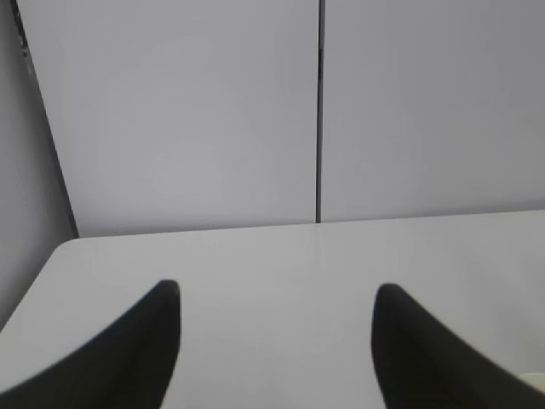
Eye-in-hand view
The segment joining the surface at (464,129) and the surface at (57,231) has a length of 66 centimeters.
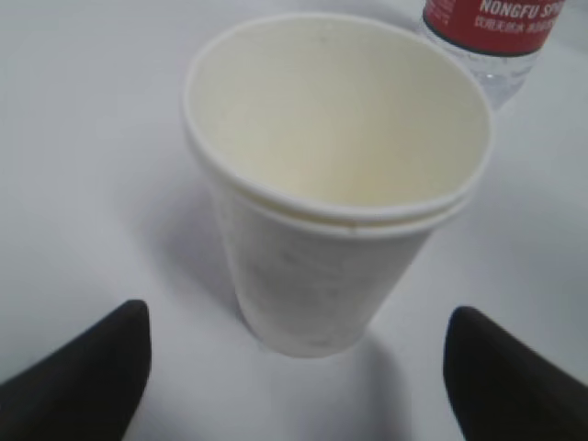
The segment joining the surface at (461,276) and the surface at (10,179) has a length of 18 centimeters.
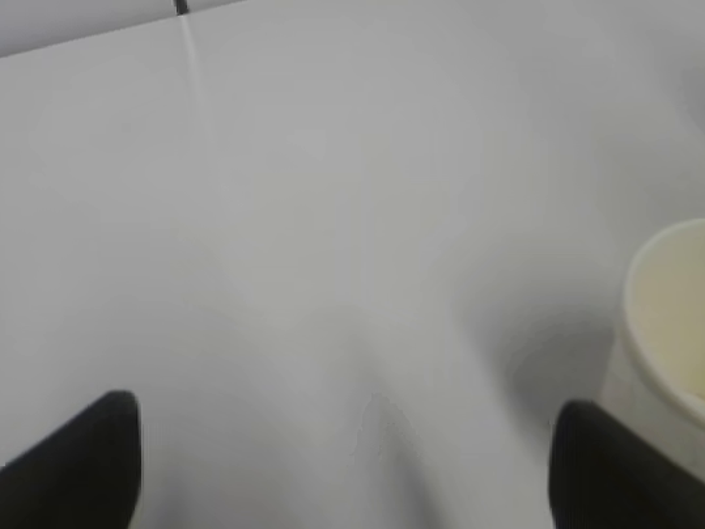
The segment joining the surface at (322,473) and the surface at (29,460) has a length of 14 centimeters.
